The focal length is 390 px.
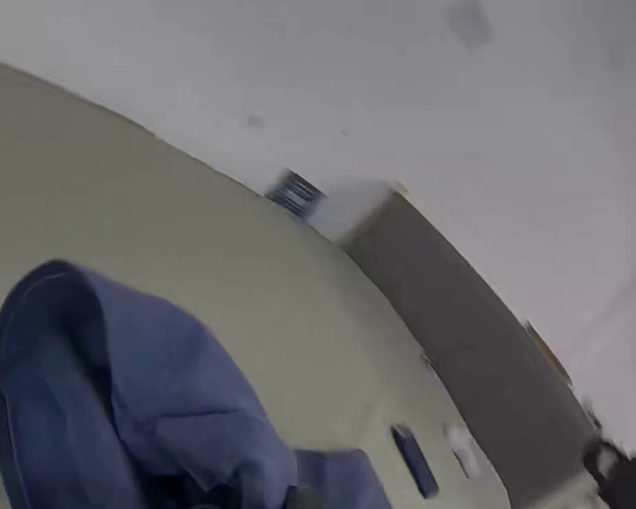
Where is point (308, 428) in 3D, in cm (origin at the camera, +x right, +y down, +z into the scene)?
(-0.9, 23.1, 48.3)

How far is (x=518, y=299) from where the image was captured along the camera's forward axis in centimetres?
273.1

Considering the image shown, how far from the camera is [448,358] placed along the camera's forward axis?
1037mm

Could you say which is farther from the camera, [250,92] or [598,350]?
[598,350]

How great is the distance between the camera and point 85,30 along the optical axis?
78.5 cm

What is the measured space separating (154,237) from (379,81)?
0.989m

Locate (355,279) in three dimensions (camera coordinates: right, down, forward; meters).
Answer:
(0.121, 0.077, 1.235)

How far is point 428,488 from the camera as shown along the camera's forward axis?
1.932 ft

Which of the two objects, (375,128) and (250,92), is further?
(375,128)

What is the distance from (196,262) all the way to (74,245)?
0.724 ft

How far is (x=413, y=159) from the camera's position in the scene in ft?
4.961

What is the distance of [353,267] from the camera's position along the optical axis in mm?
1358

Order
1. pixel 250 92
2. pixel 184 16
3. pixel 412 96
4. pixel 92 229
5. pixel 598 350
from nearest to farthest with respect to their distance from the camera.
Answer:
pixel 92 229
pixel 184 16
pixel 250 92
pixel 412 96
pixel 598 350

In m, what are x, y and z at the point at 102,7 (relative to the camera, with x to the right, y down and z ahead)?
(-0.506, -0.663, 0.771)

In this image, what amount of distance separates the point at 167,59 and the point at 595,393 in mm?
4126

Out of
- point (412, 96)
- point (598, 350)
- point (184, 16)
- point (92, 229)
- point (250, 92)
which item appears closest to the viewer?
point (92, 229)

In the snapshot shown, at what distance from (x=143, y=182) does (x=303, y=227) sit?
2.182ft

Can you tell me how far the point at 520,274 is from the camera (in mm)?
2482

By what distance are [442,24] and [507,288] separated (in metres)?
1.898

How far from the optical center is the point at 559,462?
743mm

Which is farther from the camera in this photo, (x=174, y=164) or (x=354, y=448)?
(x=174, y=164)

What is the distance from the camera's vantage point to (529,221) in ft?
6.957

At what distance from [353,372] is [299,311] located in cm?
15.8
